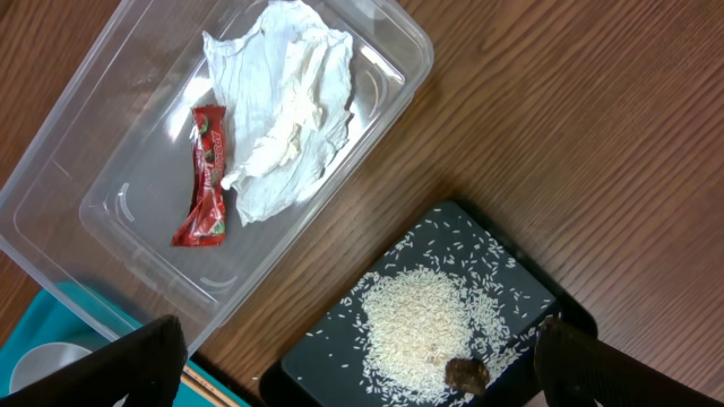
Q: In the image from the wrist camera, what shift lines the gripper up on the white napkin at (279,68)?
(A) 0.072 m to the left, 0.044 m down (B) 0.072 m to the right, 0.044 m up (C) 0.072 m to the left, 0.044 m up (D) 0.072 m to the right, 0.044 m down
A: (C) 0.072 m to the left, 0.044 m up
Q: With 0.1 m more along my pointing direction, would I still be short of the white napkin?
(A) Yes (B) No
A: (A) Yes
